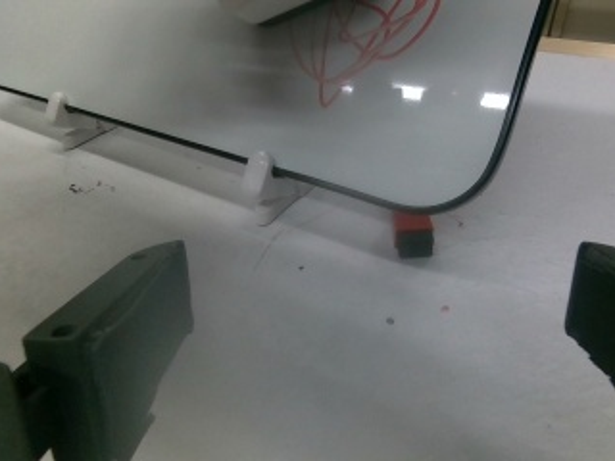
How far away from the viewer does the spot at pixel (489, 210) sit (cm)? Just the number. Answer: 19.8
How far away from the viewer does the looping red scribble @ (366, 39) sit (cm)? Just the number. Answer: 17.2
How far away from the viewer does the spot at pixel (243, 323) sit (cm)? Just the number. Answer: 16.6
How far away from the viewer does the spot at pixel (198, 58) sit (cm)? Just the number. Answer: 21.7
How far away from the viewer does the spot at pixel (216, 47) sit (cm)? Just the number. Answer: 21.1
